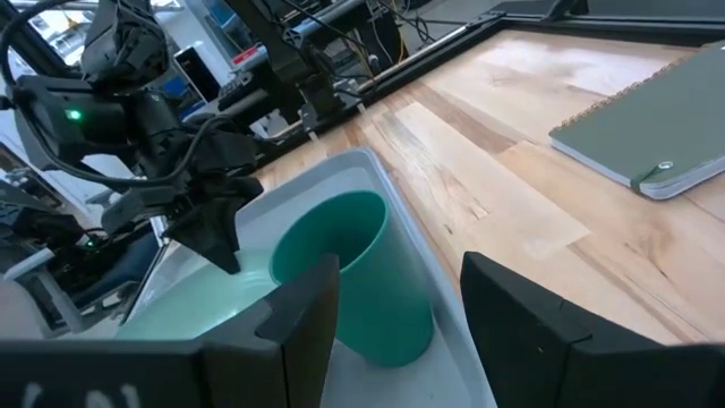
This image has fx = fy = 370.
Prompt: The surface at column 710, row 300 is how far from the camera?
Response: roughly 19.2 centimeters

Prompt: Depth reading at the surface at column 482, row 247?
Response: roughly 30.0 centimeters

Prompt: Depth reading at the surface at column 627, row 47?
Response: roughly 43.2 centimeters

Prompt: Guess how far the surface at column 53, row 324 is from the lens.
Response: roughly 174.6 centimeters

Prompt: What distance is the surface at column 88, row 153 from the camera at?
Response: roughly 31.3 centimeters

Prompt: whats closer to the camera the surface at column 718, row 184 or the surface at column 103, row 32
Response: the surface at column 718, row 184

